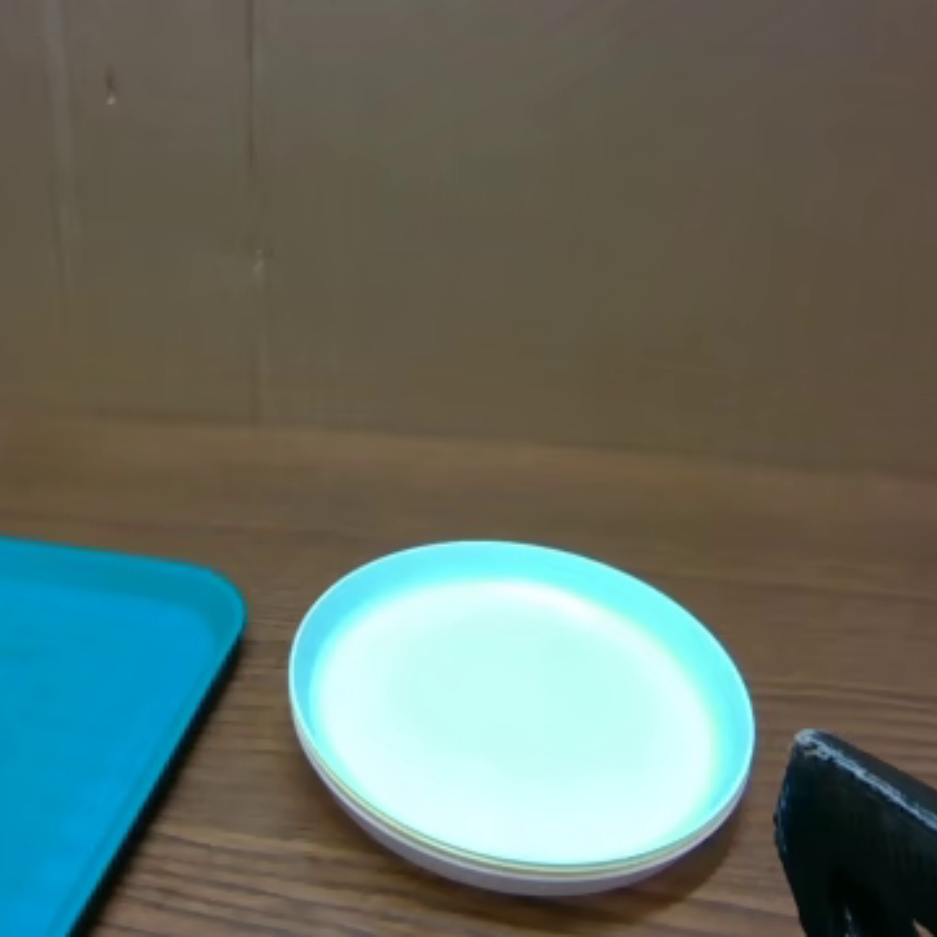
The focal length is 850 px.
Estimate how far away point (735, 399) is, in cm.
59.3
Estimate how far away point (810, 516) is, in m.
0.528
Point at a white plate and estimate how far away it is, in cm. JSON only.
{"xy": [519, 698], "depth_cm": 36.1}
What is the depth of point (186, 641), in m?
0.399
